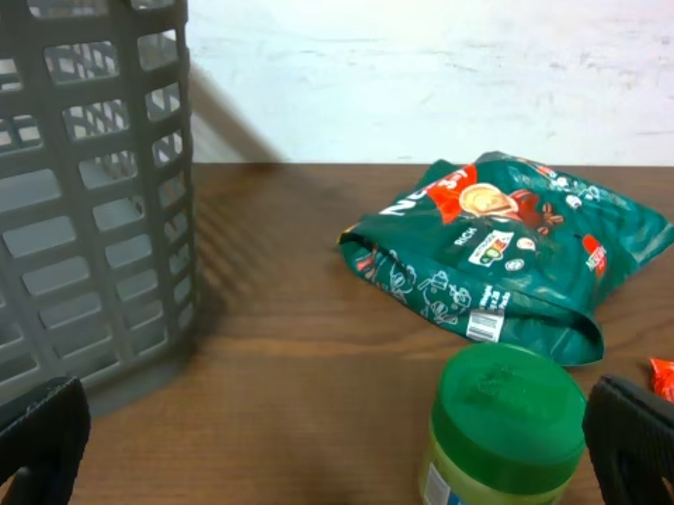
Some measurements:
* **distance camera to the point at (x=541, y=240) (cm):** 34
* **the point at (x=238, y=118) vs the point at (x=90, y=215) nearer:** point at (x=90, y=215)
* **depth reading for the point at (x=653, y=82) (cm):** 56
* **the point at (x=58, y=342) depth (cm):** 23
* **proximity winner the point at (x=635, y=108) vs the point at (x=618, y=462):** point at (x=618, y=462)
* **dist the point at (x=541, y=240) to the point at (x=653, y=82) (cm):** 39
